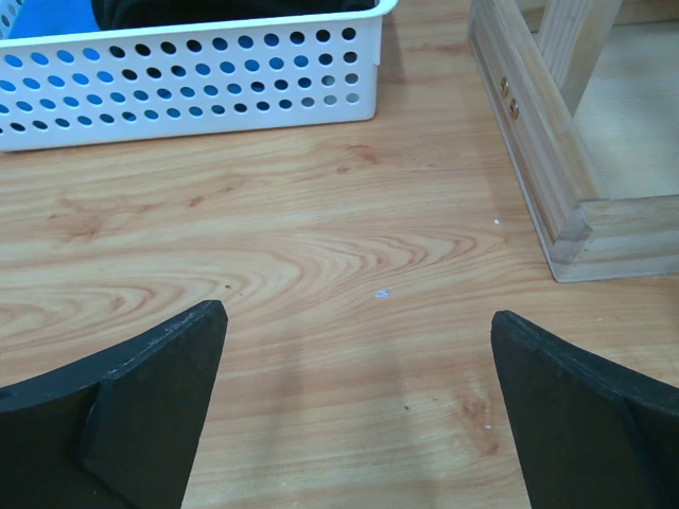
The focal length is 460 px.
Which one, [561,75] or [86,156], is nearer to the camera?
[561,75]

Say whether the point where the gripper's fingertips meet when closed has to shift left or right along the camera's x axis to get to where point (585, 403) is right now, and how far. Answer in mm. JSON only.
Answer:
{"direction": "right", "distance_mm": 41}

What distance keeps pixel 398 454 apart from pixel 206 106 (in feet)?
0.786

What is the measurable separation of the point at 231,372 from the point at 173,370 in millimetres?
126

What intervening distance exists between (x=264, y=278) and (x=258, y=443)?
8.9 cm

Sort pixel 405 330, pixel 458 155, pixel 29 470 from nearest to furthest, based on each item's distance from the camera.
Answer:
1. pixel 29 470
2. pixel 405 330
3. pixel 458 155

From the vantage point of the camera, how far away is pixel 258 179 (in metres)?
0.303

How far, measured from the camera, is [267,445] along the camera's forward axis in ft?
0.694

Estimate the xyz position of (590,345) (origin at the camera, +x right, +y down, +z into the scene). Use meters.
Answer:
(0.126, 0.046, 0.222)

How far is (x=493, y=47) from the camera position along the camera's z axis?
0.307m

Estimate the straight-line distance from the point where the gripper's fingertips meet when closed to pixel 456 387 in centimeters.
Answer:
9.6

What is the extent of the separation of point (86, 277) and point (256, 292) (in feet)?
0.337

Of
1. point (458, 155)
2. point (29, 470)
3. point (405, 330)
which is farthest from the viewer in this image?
point (458, 155)

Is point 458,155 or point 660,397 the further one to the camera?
point 458,155

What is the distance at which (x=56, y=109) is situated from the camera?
11.76 inches

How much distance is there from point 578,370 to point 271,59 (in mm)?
249

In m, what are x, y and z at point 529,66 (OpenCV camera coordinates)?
(0.112, -0.110, 0.262)

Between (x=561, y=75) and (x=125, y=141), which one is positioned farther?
(x=125, y=141)

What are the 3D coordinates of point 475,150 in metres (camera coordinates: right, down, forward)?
(0.091, -0.070, 0.301)

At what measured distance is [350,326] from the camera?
24.0cm

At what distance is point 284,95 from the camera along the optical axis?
0.299m

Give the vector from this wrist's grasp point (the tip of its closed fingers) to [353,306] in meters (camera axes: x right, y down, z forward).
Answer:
(0.002, 0.008, 0.098)

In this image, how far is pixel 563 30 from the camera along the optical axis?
0.238 m

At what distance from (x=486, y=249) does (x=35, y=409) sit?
0.232 meters

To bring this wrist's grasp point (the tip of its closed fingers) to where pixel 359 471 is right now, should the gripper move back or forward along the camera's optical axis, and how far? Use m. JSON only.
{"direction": "forward", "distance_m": 0.053}

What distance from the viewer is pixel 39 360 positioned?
0.808 feet

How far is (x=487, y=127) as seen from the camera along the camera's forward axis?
0.311 m
